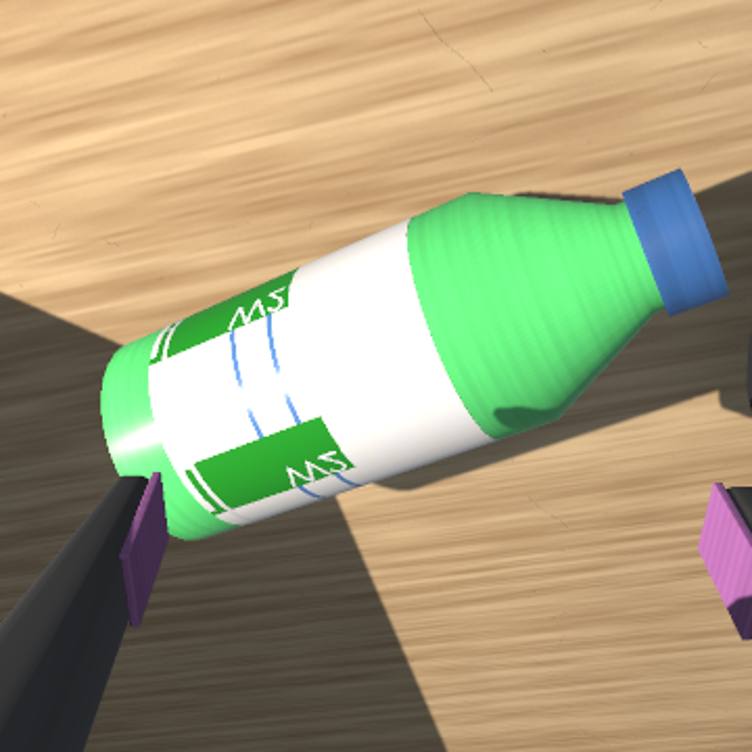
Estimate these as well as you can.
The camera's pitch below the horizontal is 48°.
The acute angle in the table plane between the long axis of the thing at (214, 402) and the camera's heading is 61°.
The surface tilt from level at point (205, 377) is 59°.
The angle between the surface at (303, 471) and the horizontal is 3°.
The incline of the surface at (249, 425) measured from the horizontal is 30°.
